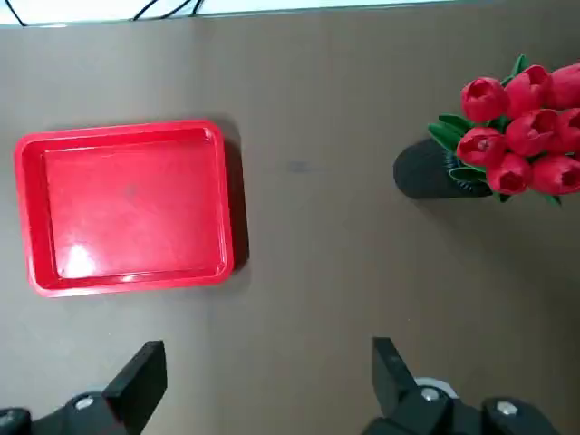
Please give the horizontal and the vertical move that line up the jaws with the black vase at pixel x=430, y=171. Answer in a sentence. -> Correction is 18.9 cm to the right and 8.1 cm up.
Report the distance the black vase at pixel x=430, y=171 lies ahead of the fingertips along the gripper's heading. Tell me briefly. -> Around 31.1 cm forward.
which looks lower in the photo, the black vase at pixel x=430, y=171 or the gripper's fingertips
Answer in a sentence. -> In the photo, the gripper's fingertips appear lower than the black vase at pixel x=430, y=171.
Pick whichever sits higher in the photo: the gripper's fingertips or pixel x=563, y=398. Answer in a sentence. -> In the photo, the gripper's fingertips appear higher than pixel x=563, y=398.
